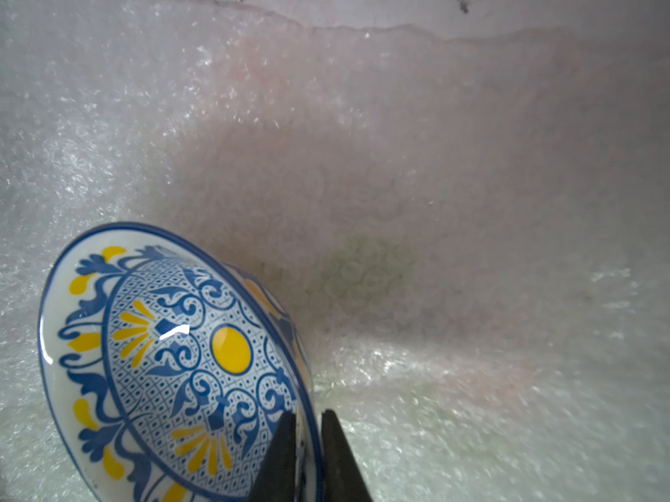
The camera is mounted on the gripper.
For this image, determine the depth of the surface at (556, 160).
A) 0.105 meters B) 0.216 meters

A

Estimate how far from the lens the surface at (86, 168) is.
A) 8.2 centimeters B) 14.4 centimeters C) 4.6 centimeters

B

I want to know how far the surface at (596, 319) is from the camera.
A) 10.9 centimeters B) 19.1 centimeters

A

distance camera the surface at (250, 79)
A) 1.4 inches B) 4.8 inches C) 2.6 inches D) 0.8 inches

B

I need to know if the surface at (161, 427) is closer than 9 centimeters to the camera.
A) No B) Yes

A

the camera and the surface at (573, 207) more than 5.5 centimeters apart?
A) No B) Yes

B

